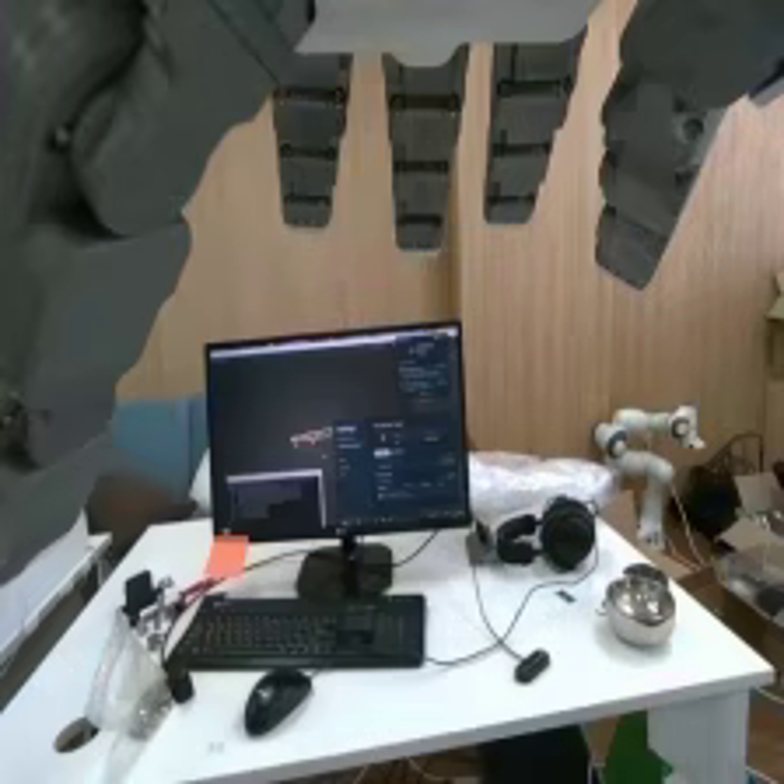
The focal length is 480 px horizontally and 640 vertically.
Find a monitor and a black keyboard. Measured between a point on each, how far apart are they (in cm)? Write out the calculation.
Monitor: at (344, 435), depth ≈ 101.2 cm
Black keyboard: at (386, 631), depth ≈ 84.2 cm
Offset across the image ≈ 26.4 cm
Depth offset = 101.2 - 84.2 = 17.0 cm
Distance = √(offset across the image² + depth offset²) = √(26.4² + 17.0²) = 31.4 cm
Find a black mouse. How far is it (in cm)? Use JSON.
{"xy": [278, 691], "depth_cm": 70.4}
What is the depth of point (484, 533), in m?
1.116
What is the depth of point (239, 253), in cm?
262.2
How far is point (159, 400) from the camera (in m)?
2.587
